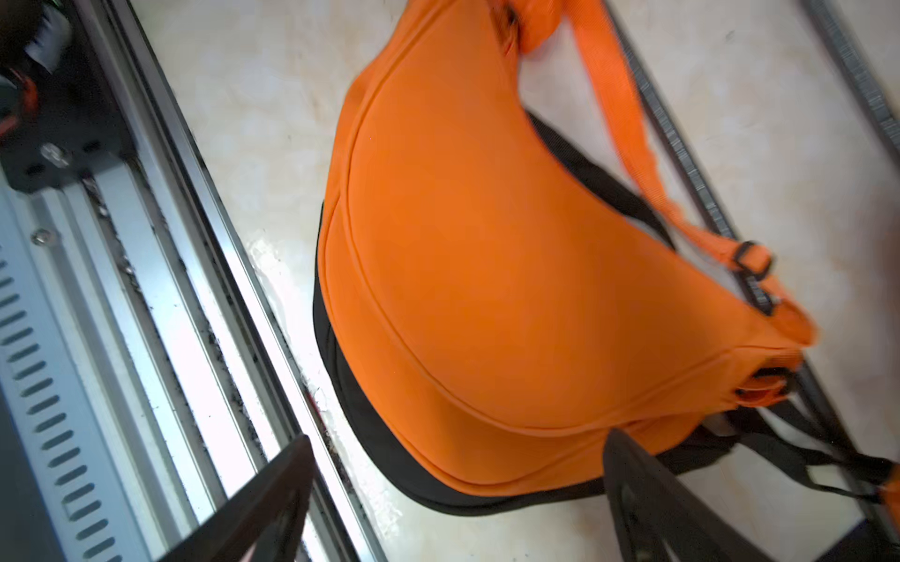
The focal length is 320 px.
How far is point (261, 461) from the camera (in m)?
0.207
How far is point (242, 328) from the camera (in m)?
0.214
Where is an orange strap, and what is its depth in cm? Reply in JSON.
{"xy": [607, 85], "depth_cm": 24.5}
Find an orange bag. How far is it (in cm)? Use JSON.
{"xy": [526, 329], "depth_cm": 18.2}
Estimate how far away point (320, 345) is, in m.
0.205
